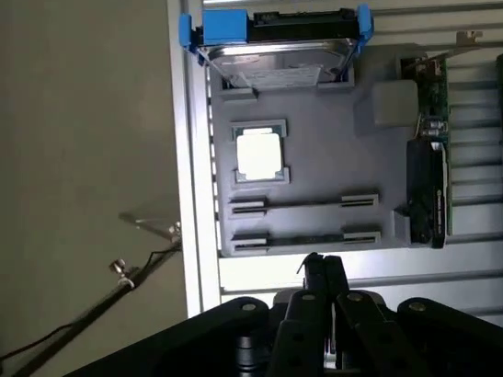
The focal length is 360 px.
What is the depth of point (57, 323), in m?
1.250
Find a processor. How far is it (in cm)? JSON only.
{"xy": [259, 154], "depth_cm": 35.1}
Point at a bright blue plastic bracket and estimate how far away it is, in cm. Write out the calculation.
Location: (226, 27)
Endpoints: (204, 28), (248, 26)
Span in pixels = √((248 - 204)² + (28 - 26)²) = 44 px
True span ≈ 2.6 cm
Distance = focal length × true span / span in pixels = 360 × 2.6 / 44 = 21.3 cm
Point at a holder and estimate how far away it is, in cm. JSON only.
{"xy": [313, 147], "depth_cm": 36.3}
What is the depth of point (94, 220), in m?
1.239
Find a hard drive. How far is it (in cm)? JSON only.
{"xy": [275, 61], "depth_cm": 24.2}
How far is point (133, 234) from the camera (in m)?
1.234
